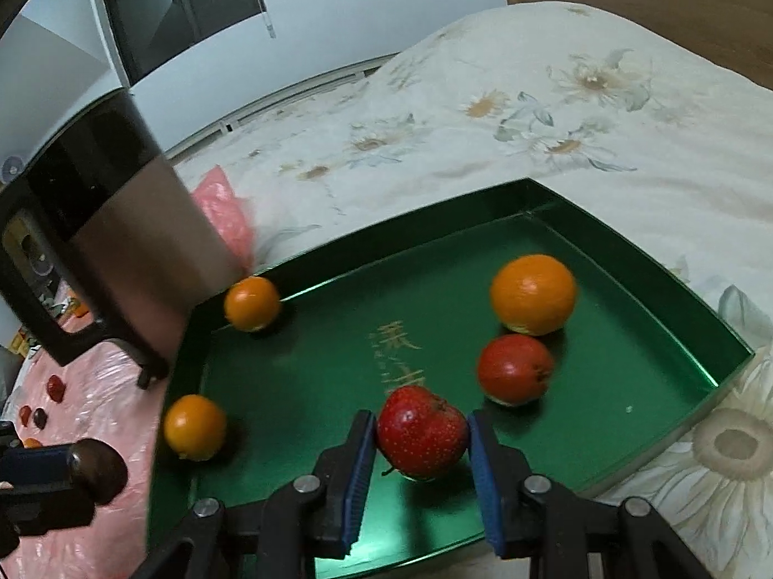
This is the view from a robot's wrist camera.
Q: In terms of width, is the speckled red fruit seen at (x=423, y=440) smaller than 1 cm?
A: no
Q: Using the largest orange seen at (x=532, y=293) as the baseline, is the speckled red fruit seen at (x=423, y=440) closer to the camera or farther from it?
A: closer
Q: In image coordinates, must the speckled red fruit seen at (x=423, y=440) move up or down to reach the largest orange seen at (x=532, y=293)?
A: up
